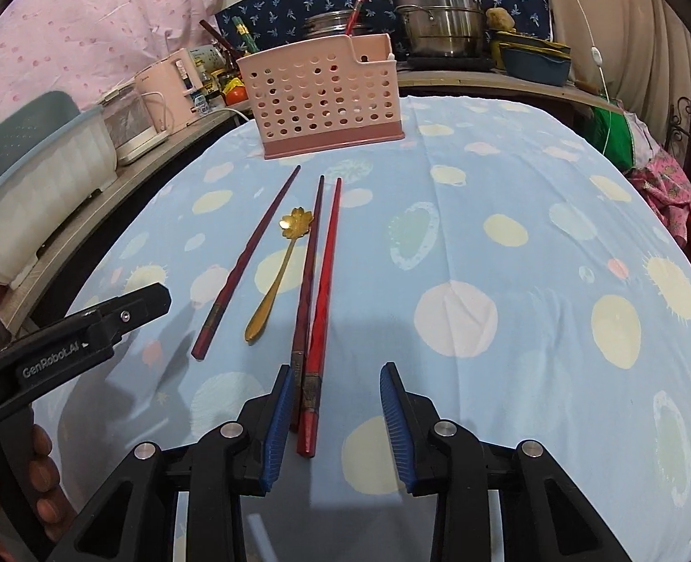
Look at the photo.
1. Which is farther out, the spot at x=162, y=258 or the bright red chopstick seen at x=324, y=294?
The spot at x=162, y=258.
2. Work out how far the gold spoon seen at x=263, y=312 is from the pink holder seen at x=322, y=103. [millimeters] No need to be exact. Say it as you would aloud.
Two hundred seventy-two millimetres.
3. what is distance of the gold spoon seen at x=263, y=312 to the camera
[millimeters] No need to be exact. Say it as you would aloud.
One hundred seventy-five millimetres.
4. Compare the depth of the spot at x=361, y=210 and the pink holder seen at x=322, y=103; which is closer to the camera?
The spot at x=361, y=210.
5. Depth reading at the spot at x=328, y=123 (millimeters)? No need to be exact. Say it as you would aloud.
Three hundred twenty-eight millimetres.
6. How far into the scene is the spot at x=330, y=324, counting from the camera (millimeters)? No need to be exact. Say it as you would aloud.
One hundred sixty millimetres.
